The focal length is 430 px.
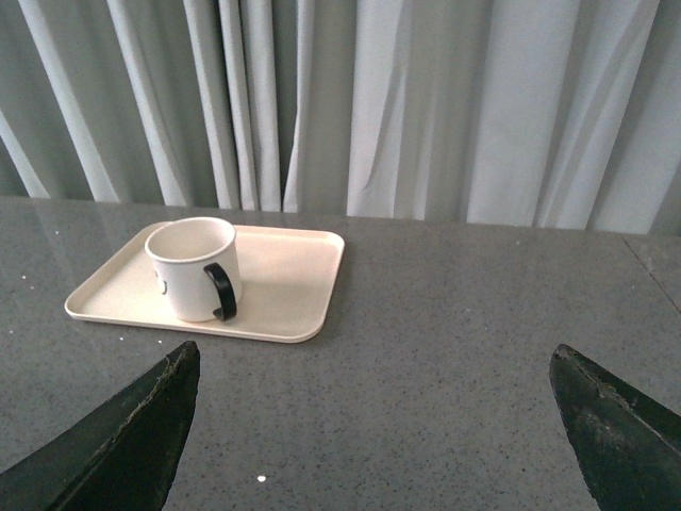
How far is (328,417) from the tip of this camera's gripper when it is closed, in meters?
0.292

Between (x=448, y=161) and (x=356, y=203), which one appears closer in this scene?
(x=448, y=161)

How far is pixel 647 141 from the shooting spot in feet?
1.825

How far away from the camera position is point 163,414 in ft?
0.265

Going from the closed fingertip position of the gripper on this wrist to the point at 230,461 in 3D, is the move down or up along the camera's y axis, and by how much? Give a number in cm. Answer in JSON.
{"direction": "down", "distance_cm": 13.7}

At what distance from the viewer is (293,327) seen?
0.468 m

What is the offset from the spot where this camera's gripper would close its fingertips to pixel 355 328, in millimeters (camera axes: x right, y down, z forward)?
(9, 52, 367)

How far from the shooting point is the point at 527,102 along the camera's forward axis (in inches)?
21.33

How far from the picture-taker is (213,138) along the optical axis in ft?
2.157

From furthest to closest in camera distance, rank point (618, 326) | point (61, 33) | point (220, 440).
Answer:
point (61, 33)
point (618, 326)
point (220, 440)

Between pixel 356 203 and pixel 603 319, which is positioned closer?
pixel 603 319

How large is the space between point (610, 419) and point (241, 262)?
53.7 cm

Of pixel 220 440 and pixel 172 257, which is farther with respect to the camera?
pixel 172 257

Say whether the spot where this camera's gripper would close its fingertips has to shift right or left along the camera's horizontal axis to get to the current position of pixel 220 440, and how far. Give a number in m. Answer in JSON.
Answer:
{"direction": "left", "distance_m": 0.108}

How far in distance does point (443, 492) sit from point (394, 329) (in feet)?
0.597

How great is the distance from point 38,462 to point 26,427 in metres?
0.393

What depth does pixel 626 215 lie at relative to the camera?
2.041ft

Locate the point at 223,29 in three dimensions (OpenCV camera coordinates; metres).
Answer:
(-0.157, -0.310, 0.564)

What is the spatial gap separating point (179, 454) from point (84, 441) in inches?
1.07

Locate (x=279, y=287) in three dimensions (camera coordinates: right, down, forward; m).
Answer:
(-0.077, 0.034, 0.531)

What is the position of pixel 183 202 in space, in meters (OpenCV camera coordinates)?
(-0.277, -0.102, 0.745)

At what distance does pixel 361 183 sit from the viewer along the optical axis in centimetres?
65.8

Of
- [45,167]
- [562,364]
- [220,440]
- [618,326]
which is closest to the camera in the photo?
[562,364]

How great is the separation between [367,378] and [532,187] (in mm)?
393

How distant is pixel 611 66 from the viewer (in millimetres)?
495

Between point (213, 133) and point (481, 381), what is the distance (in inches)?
20.41

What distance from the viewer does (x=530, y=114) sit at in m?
0.549
